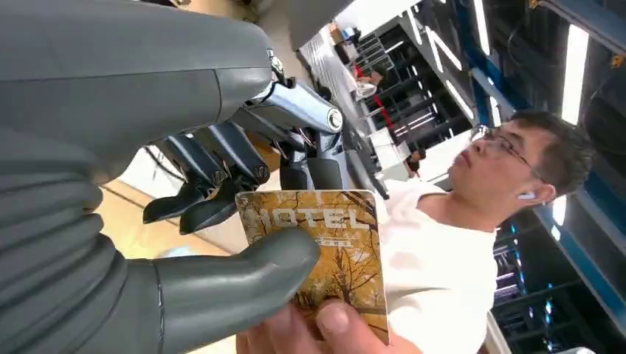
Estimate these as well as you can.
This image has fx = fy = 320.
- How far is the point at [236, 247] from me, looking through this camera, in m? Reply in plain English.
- Seen from the camera, the point at [236, 247] lies at a depth of 0.537 m.
